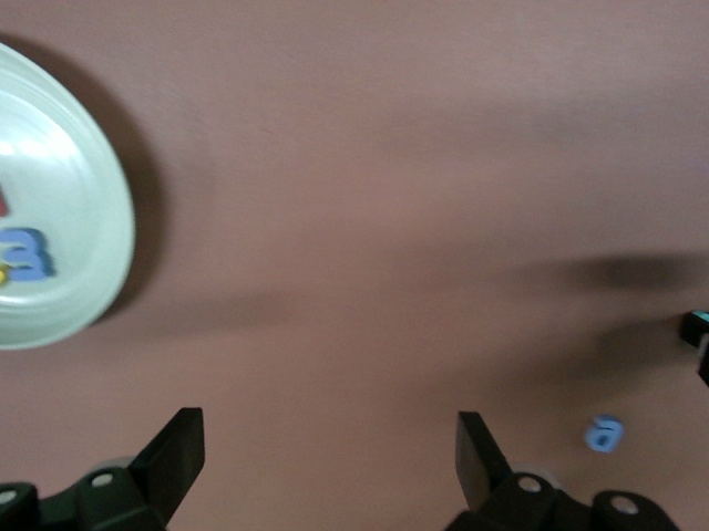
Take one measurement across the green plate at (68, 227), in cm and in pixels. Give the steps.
Actual size ~ 15.7 cm
Edge pixels: (67, 91), (67, 335)
Size in pixels = 335 - 91 = 244 px
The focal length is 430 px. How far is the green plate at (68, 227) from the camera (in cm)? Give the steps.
Depth = focal length * actual size / size in pixels = 430 * 15.7 / 244 = 27.7 cm
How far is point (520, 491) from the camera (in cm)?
10.2
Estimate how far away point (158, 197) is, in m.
0.290
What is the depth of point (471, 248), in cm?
31.6
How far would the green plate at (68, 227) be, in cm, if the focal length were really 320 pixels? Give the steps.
Depth = focal length * actual size / size in pixels = 320 * 15.7 / 244 = 20.6 cm
